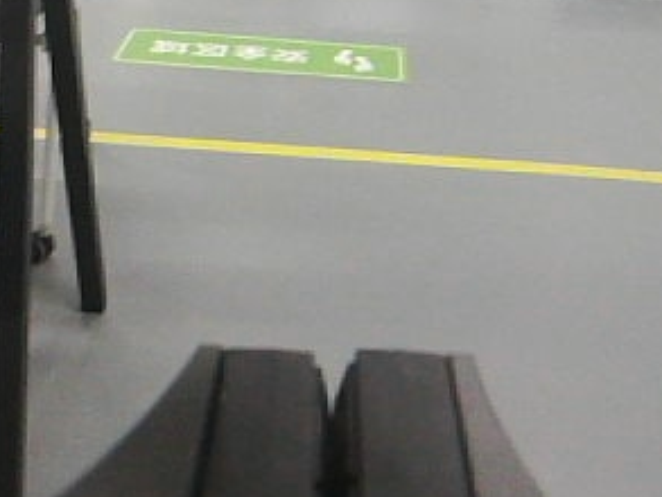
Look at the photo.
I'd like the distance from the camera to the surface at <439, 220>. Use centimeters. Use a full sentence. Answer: The z-distance from the camera to the surface at <439, 220> is 218 cm.
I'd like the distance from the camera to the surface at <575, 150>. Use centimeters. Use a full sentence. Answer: The z-distance from the camera to the surface at <575, 150> is 252 cm.
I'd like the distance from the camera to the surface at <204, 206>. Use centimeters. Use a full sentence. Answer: The z-distance from the camera to the surface at <204, 206> is 217 cm.
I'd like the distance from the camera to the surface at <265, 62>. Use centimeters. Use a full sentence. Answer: The z-distance from the camera to the surface at <265, 62> is 294 cm.
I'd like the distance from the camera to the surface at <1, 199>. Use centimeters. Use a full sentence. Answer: The z-distance from the camera to the surface at <1, 199> is 124 cm.
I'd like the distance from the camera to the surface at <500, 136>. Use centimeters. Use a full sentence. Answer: The z-distance from the camera to the surface at <500, 136> is 256 cm.
